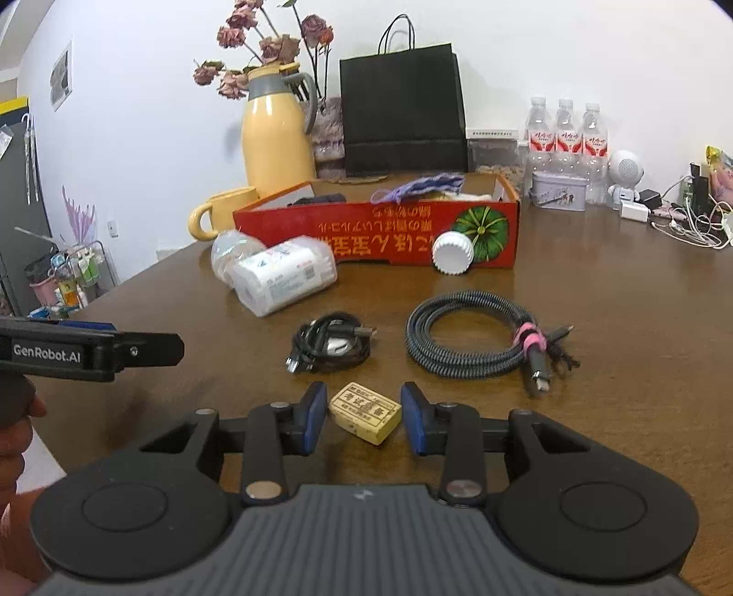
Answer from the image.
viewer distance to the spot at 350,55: 66 centimeters
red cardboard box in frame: true
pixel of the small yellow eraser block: 365,412
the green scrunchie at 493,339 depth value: no green scrunchie in this image
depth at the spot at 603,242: 39 centimeters
